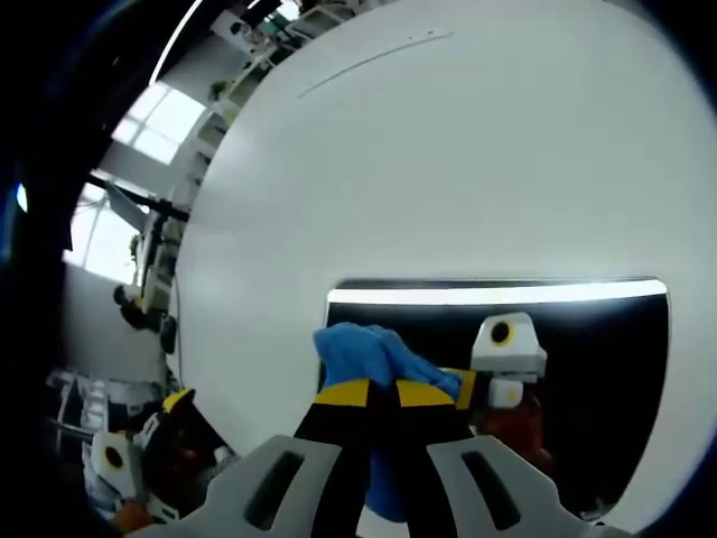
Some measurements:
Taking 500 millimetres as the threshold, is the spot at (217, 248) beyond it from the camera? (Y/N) N
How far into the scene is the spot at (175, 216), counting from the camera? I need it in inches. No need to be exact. 26 inches
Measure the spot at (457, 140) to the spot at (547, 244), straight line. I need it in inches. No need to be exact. 4 inches
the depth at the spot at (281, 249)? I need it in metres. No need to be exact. 0.23 metres
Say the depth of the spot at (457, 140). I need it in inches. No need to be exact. 6 inches
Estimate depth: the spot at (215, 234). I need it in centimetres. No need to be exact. 37 centimetres
